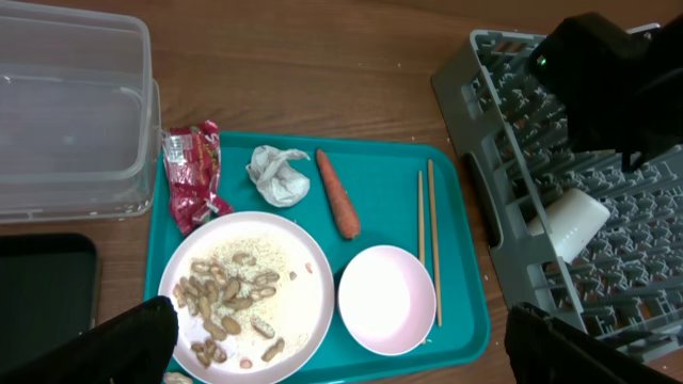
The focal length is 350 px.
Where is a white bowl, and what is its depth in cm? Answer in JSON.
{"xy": [387, 297], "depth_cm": 43.1}
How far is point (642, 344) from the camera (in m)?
0.462
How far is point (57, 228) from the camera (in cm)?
36.3
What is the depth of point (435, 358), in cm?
42.7
